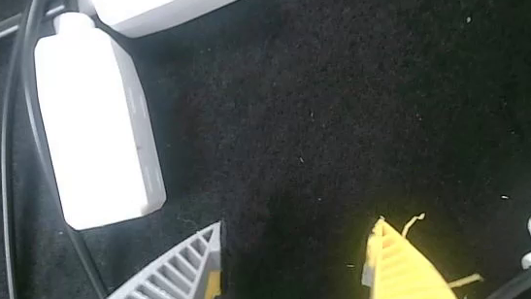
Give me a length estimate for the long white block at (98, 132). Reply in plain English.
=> Best guess, 58 millimetres.
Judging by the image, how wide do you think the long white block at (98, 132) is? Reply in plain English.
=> 29 millimetres
